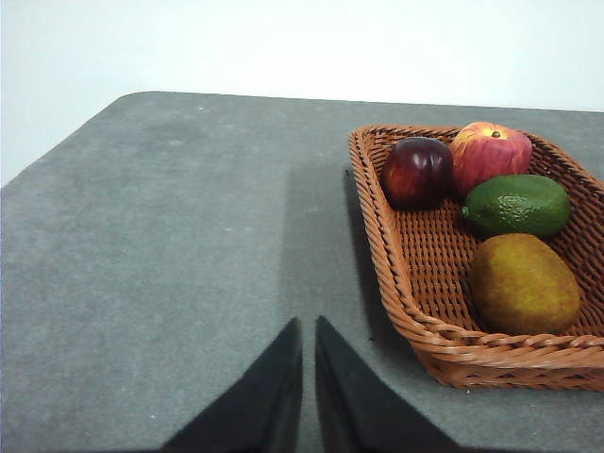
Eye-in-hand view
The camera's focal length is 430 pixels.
Where is the dark purple fruit at (416, 172) relative to the golden oval fruit in the image, left or right?
left
Which vertical direction in the frame gets the golden oval fruit over to the red apple?
up
To get the dark purple fruit at (416, 172) to the golden oval fruit, which way does it have to go in the frame: down or up?
down
With the green fruit at (517, 204) as the reference, is the dark purple fruit at (416, 172) to its left or right in the image?
left
To close up the space between the gripper and the red apple, which way should the gripper move sideways?
right
